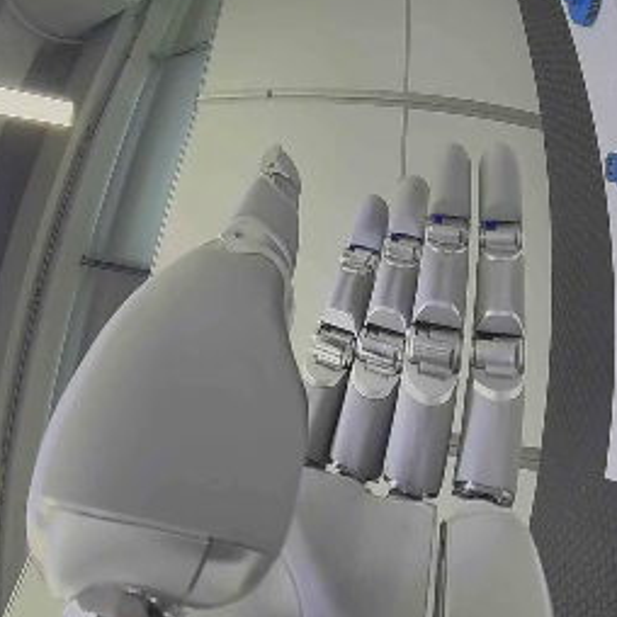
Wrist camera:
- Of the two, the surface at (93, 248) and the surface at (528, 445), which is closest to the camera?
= surface at (528, 445)
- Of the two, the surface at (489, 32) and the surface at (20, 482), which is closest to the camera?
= surface at (489, 32)
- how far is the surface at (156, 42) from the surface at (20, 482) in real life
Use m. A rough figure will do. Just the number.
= 2.4
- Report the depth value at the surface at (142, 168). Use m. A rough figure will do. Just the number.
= 1.7
